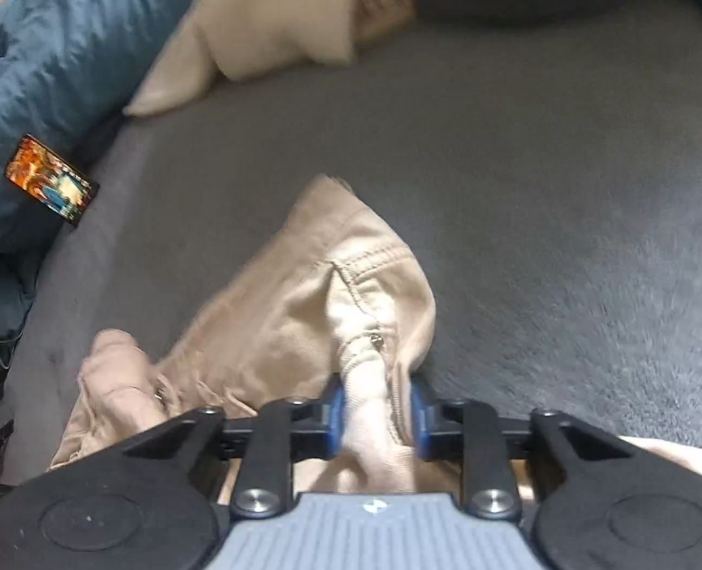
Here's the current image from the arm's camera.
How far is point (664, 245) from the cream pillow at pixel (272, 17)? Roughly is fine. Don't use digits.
fourteen inches
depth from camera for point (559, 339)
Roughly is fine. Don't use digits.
seven inches
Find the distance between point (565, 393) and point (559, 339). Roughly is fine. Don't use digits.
one inch
